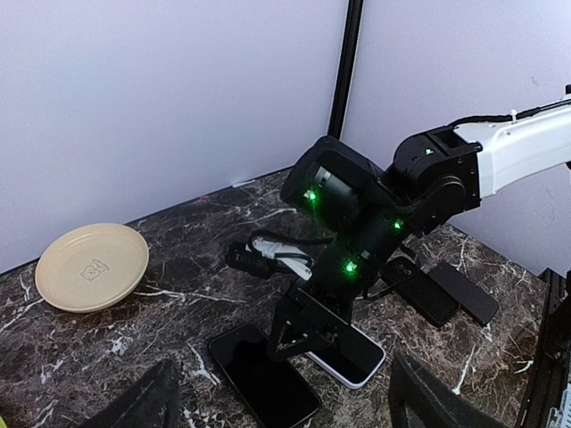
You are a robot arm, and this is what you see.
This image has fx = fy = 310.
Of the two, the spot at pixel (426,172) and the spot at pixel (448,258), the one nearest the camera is the spot at pixel (426,172).
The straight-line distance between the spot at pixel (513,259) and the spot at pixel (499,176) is 0.591 m.
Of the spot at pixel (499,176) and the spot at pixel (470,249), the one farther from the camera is the spot at pixel (470,249).
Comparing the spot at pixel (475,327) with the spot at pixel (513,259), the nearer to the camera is the spot at pixel (475,327).
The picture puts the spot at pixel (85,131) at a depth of 0.437 m.
